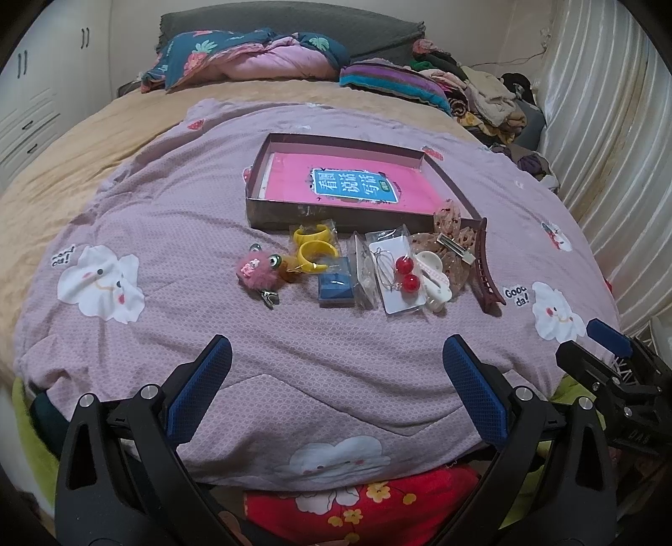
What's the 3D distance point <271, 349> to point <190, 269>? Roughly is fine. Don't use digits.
five inches
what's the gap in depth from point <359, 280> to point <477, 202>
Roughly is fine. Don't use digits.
eight inches
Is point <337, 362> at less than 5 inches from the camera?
no
